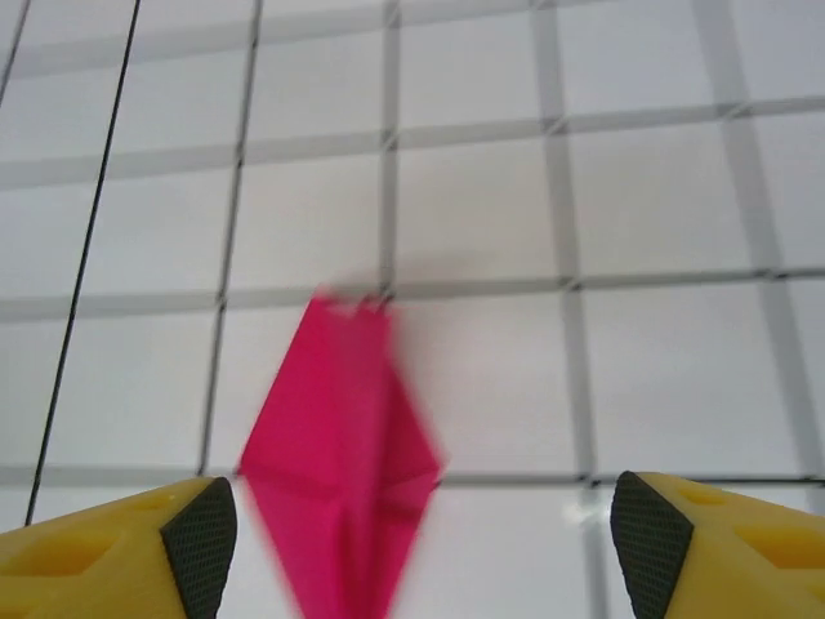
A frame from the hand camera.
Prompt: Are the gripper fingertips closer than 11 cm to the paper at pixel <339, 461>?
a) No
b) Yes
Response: a)

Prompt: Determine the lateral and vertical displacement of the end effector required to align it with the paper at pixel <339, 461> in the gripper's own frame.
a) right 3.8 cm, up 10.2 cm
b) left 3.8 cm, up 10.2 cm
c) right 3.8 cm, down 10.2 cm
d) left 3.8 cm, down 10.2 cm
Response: d)

